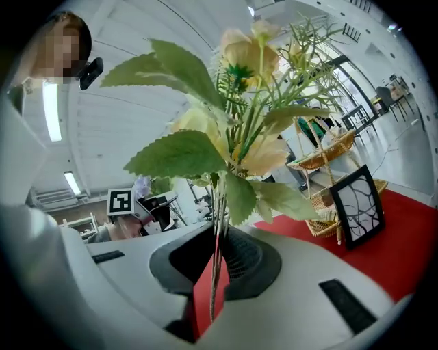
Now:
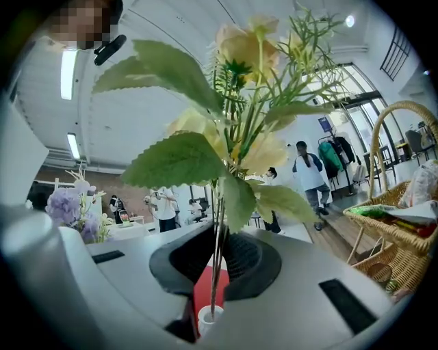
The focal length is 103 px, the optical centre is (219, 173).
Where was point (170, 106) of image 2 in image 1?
[154, 120]
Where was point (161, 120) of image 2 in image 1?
[149, 135]
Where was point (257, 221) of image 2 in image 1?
hidden
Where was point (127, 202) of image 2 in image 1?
hidden
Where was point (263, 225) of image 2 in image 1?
hidden
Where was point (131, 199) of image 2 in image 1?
hidden
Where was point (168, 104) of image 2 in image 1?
[153, 118]
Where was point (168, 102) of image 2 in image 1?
[152, 117]
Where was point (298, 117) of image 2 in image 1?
hidden
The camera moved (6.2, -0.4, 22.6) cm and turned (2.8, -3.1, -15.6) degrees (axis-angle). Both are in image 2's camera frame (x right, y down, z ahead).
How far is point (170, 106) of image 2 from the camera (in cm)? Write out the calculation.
Match in image 1: (154, 120)
Lens distortion: too large to triangulate
Estimated depth ≈ 174.4 cm
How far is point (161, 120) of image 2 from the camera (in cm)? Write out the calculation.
Match in image 1: (149, 135)
Lens distortion: too large to triangulate
Estimated depth ≈ 205.1 cm
